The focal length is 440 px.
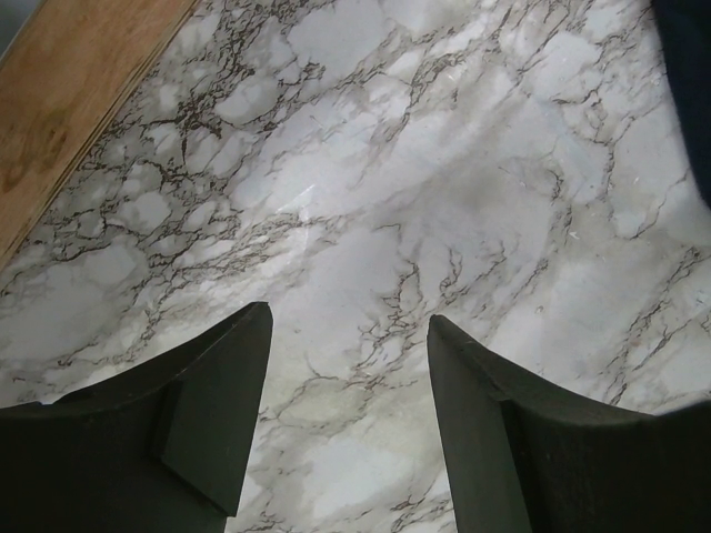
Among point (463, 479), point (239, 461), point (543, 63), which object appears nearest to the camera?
point (463, 479)

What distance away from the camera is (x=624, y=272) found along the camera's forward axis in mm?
274

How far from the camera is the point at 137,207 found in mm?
270

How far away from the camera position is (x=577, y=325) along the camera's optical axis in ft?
0.917

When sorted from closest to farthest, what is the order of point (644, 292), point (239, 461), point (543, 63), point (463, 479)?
point (463, 479) → point (239, 461) → point (543, 63) → point (644, 292)

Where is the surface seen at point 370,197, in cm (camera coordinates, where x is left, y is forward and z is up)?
(-0.7, 26.8, 4.6)

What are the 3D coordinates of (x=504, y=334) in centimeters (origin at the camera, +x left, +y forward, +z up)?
(-9.5, 28.0, -4.1)

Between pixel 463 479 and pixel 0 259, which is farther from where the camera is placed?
pixel 0 259

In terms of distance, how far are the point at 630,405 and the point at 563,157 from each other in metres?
0.171

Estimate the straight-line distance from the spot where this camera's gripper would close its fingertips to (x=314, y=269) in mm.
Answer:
129

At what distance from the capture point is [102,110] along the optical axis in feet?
0.819

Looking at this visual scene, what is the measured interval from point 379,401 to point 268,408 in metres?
0.074

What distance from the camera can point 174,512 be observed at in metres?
0.080

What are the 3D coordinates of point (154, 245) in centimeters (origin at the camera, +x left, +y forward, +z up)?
(12.8, 27.3, 1.6)

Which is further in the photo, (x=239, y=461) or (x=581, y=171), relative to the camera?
(x=581, y=171)

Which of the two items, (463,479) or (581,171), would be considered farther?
(581,171)

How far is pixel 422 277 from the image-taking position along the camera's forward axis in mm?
275

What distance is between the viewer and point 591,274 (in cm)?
27.4

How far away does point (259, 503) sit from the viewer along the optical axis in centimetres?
30.0

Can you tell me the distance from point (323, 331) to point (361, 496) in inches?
4.75

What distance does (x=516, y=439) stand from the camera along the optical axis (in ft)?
0.196

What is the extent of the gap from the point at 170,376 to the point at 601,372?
0.928ft

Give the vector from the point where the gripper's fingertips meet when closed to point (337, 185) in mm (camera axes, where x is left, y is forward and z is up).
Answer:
(7, 118, 71)

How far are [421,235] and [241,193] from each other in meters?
0.114

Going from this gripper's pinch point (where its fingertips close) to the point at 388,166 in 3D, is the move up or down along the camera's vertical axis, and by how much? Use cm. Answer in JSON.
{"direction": "up", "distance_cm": 8.3}

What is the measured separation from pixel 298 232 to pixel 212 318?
0.259 feet

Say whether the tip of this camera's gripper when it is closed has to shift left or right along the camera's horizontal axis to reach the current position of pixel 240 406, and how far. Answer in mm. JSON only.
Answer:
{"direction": "left", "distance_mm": 25}
